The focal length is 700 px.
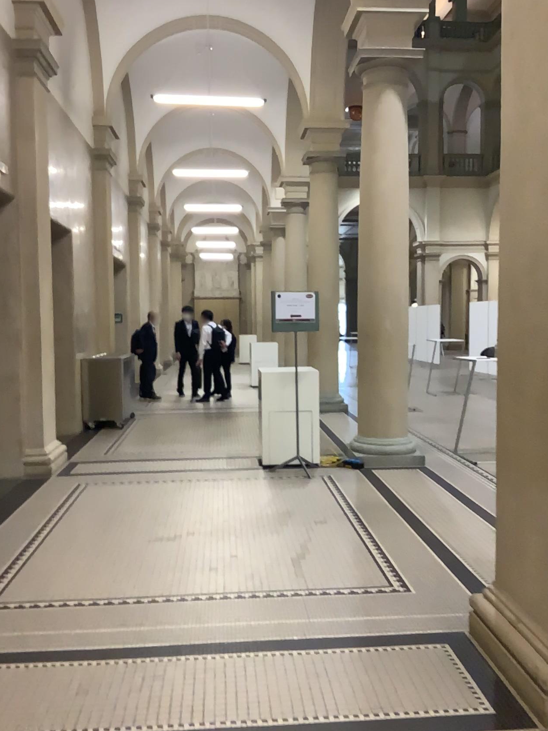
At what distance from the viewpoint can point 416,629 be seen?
11.4 feet

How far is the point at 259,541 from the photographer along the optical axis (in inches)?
183

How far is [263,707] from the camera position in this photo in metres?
2.78

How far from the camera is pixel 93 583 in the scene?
13.2 feet

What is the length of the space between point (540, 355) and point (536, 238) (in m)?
0.48

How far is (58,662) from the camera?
3.17 m

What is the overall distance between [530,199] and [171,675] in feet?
8.23

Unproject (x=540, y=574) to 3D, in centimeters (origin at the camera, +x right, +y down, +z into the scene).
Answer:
(107, 83, 280)

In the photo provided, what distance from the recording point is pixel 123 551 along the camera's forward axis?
4.48 metres

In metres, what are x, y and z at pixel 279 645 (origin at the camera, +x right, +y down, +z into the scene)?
(0.03, 1.32, 3.30)

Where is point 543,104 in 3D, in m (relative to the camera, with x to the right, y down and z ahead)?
(1.05, -1.02, 2.70)

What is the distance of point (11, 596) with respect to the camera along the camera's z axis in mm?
3871

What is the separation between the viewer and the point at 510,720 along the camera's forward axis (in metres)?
2.68

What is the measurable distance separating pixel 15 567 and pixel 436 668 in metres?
2.56

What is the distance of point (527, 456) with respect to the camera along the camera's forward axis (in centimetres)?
288

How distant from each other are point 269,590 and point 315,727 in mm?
1308

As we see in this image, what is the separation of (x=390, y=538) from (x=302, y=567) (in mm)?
742
